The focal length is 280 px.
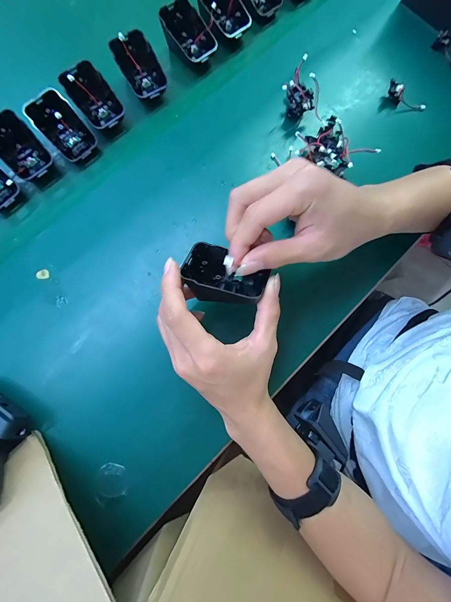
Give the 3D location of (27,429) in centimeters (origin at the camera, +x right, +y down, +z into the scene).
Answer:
(-19.0, 12.3, 26.9)

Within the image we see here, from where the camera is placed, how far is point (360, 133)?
35.5cm

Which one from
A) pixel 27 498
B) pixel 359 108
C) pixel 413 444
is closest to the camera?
pixel 27 498

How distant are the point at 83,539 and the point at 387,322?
0.413 metres

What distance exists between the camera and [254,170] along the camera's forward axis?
1.096ft

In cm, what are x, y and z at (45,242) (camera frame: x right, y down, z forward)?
(-19.7, -6.3, 30.7)

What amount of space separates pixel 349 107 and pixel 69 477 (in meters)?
0.511

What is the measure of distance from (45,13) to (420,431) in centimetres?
70.6

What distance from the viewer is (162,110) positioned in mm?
350

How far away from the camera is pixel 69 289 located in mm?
298

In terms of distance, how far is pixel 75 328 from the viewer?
293mm

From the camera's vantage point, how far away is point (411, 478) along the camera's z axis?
28.6 centimetres

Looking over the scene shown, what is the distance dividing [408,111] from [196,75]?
10.75 inches

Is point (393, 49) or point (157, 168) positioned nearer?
point (157, 168)

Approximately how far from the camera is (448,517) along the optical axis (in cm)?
23.5

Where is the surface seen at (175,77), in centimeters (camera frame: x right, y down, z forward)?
(-6.5, -28.8, 36.2)

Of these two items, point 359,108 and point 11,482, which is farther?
point 359,108

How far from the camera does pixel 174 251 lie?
30.8cm

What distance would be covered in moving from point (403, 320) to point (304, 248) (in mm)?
278

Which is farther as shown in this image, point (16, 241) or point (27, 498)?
point (16, 241)

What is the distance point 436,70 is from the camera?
0.355 meters

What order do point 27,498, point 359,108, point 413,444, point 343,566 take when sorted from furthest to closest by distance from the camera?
point 359,108 > point 413,444 > point 343,566 > point 27,498
